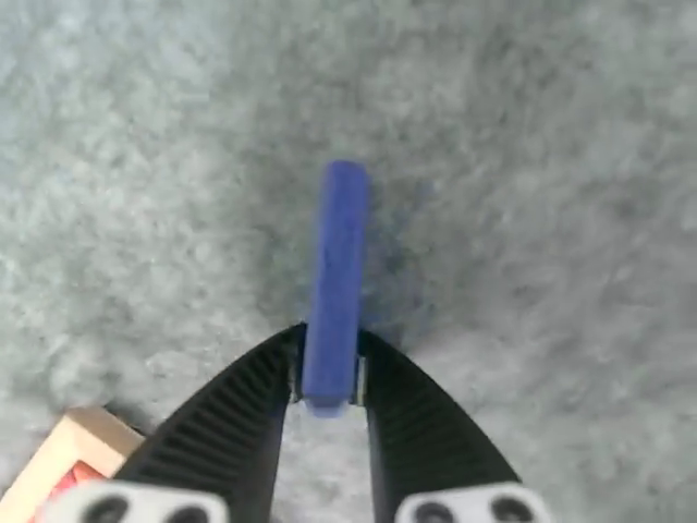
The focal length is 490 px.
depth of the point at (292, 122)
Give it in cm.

10.0 centimeters

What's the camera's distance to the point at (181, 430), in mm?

89 millimeters

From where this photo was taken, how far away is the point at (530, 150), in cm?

9.6 centimeters

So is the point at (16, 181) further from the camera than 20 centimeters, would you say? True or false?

false

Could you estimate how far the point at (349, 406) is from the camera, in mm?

124 millimeters

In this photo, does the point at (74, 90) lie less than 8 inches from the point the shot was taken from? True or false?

true

